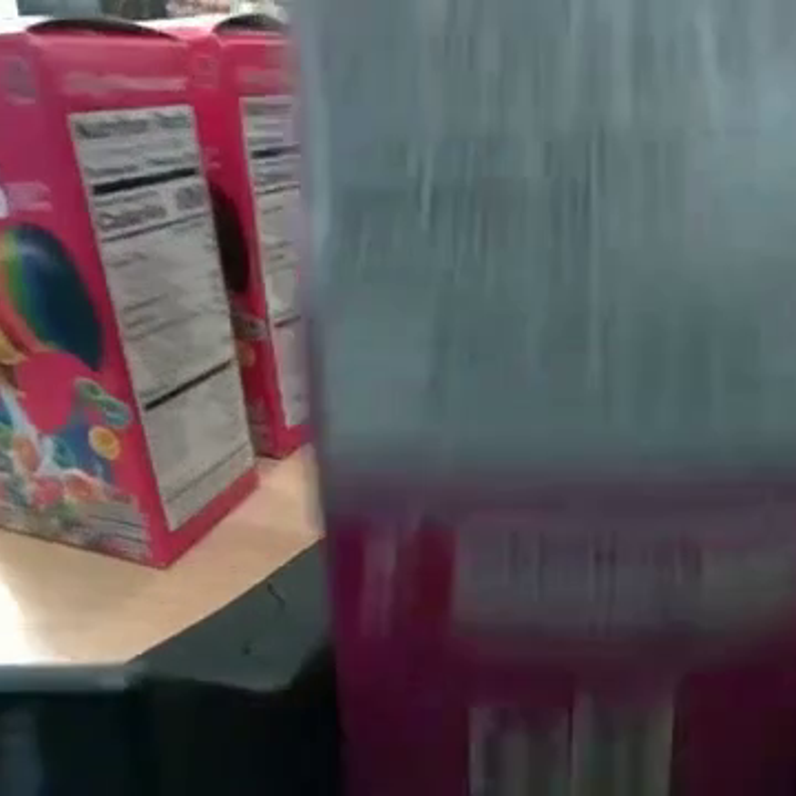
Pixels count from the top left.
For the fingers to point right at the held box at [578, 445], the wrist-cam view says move up.
